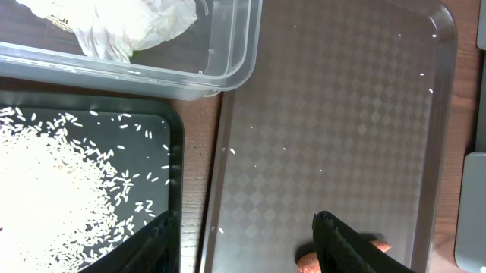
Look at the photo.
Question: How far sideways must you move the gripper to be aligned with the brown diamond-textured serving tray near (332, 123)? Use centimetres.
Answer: 10.2 centimetres to the right

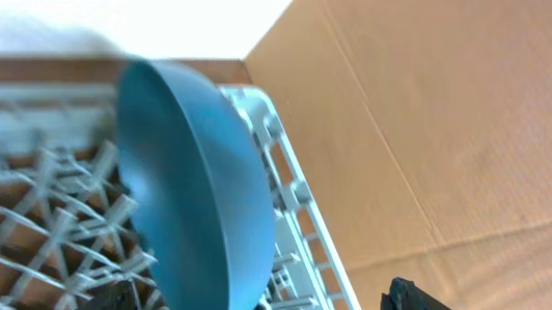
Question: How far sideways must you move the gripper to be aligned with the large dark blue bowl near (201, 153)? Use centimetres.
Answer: 2.6 centimetres to the left

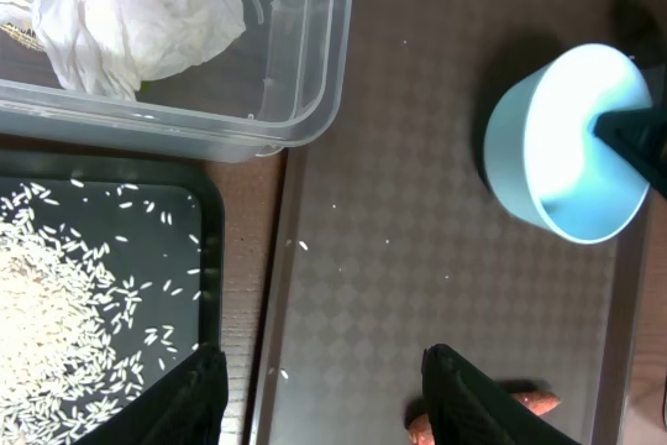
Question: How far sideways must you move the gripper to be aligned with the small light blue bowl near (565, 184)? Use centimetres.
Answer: 17.8 centimetres to the right

